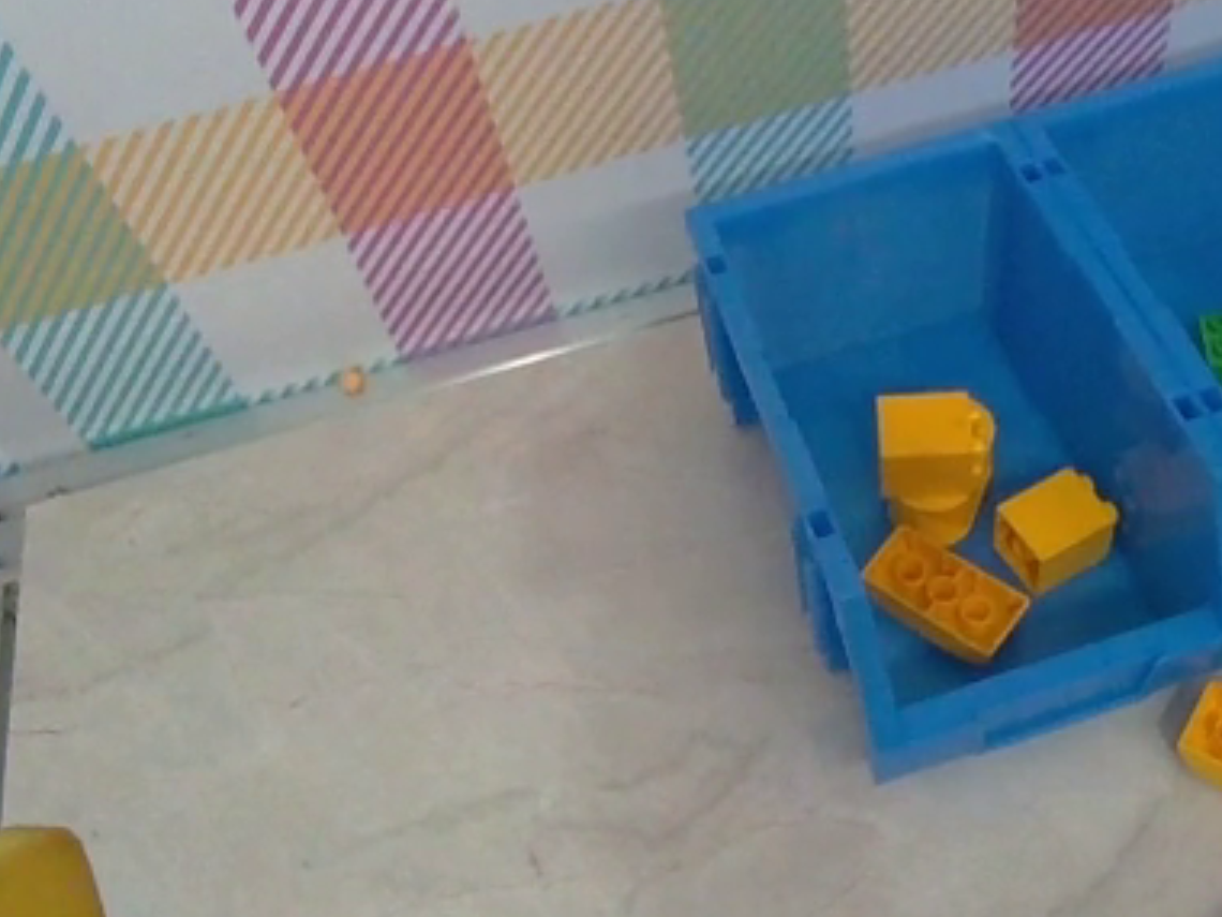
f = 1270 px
Question: If this photo were printed on thin paper and viewed from the printed side, on which side would the yellow brick at pixel (1053, 532) be: right or left?
A. left
B. right
Answer: B

Question: If the camera pans right, does the yellow brick at pixel (1053, 532) leave the frame later or earlier than whatever is at the centre right now?
A. later
B. earlier
Answer: A

